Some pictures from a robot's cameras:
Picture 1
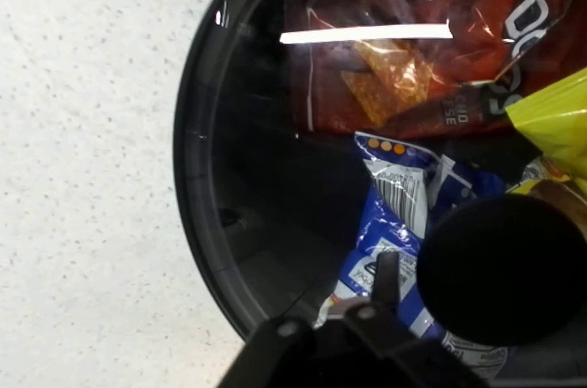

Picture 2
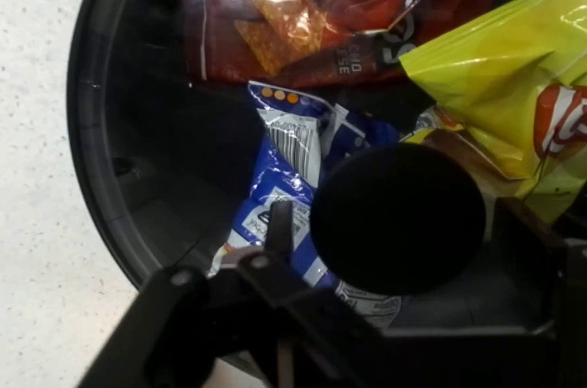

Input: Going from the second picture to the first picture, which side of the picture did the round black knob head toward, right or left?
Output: right
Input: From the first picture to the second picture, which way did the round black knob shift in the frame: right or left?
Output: left
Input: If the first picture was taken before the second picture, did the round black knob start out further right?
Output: yes
